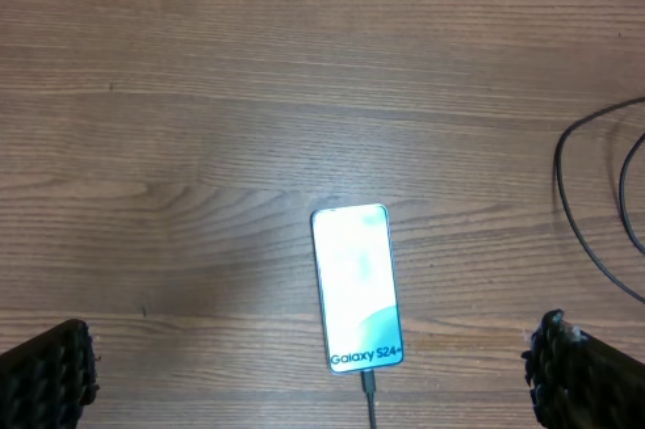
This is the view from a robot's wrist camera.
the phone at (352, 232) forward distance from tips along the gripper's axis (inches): 11.4
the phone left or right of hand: right
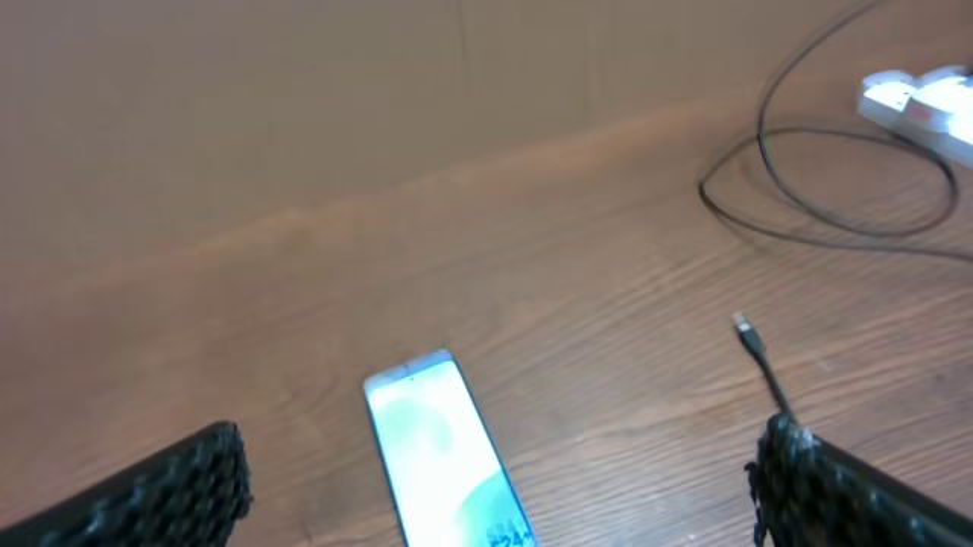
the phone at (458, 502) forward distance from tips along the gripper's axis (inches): 5.8
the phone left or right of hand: left
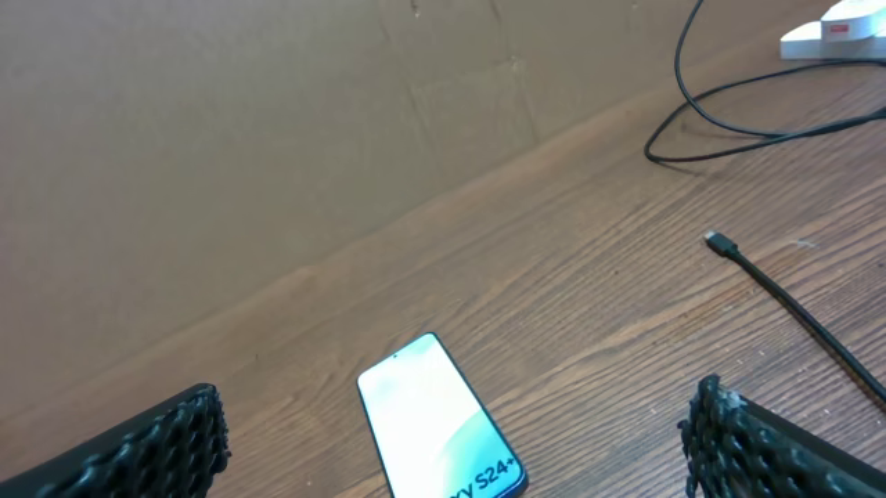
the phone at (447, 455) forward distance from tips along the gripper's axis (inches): 4.6
